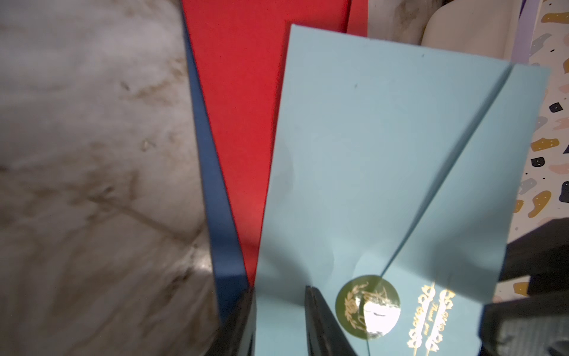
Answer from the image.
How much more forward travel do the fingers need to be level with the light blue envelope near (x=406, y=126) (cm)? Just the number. 2.5
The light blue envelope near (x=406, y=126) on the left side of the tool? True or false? False
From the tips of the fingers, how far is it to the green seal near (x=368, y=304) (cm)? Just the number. 4.2
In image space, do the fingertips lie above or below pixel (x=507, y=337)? Above
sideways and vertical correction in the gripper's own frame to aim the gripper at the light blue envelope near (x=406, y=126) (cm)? right 5.4, up 7.0
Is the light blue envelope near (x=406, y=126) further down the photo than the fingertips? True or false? False
